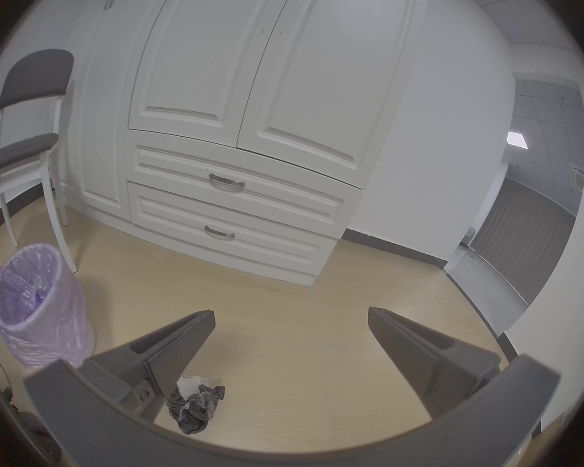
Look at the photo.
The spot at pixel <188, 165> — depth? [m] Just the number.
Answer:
0.423
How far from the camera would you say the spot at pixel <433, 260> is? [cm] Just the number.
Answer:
141.8
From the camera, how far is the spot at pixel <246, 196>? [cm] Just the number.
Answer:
48.3
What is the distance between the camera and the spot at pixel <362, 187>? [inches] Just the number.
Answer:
18.9
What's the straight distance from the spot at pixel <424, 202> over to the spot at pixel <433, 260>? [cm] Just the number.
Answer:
75.7
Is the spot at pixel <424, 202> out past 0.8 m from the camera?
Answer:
yes
